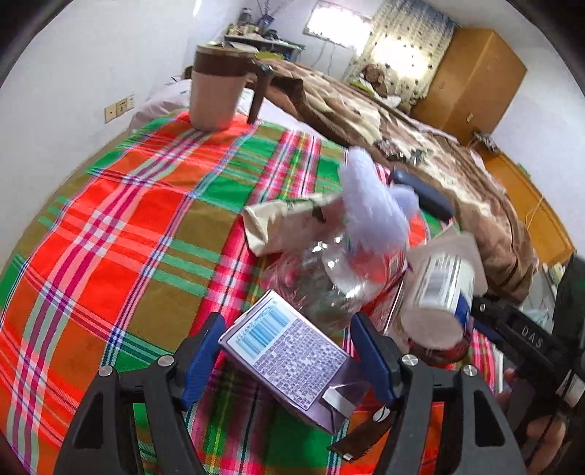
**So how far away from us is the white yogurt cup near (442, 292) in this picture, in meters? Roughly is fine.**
0.11 meters

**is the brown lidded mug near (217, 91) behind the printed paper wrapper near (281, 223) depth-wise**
yes

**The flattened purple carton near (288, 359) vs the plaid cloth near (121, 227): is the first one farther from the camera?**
no

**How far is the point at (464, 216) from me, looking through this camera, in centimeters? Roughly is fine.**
54 centimeters

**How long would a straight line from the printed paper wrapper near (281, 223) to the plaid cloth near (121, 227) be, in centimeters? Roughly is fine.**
14 centimeters

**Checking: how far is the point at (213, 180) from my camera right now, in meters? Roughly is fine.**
0.21 meters

